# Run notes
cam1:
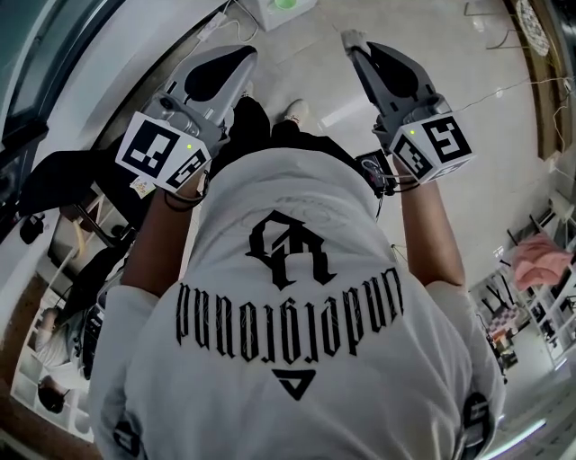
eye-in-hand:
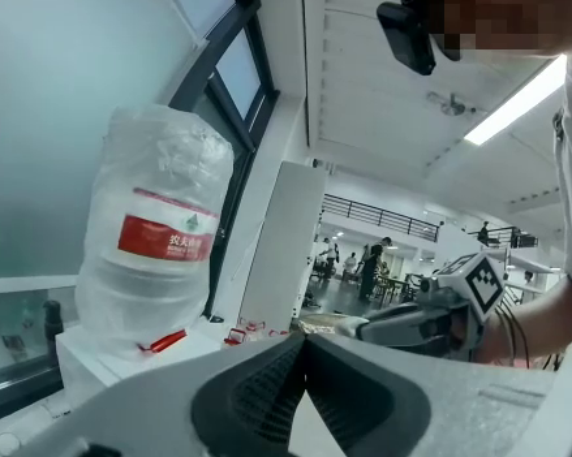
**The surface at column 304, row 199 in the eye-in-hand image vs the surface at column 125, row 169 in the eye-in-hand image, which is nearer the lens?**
surface at column 125, row 169 in the eye-in-hand image

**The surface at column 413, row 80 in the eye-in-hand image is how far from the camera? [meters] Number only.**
1.36

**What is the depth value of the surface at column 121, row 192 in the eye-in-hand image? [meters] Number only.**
0.26

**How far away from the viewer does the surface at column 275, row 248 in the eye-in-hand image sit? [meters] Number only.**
1.60

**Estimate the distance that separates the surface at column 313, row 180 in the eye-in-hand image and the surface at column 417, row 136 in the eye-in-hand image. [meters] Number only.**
1.68

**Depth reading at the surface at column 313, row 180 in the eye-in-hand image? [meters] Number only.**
1.63

